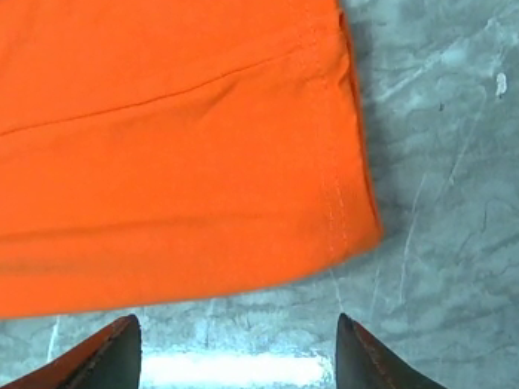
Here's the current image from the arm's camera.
camera to the smooth orange cloth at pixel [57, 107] distance pls
Measure in millimeters.
=> 263 millimeters
Does reaching the smooth orange cloth mean moving the hand left or right?
=> Left
